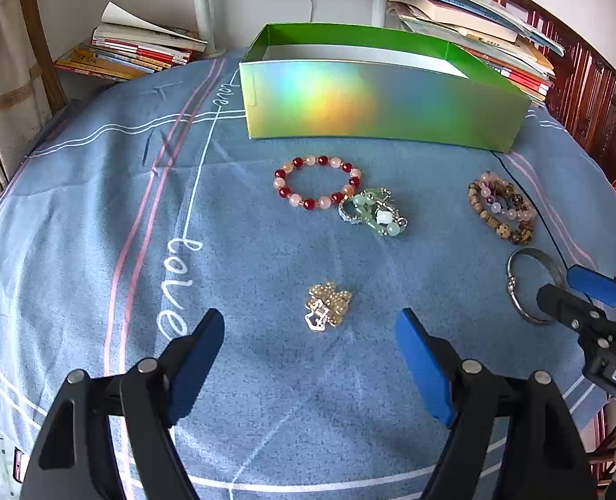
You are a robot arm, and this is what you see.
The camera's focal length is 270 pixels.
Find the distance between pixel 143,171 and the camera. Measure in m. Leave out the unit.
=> 0.205
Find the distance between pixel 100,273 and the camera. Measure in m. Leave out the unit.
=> 0.146
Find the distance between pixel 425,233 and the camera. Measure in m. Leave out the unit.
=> 0.168
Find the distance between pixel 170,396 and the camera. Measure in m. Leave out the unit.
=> 0.063
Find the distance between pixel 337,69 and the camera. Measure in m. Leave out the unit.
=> 0.169
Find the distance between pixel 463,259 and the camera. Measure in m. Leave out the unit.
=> 0.156
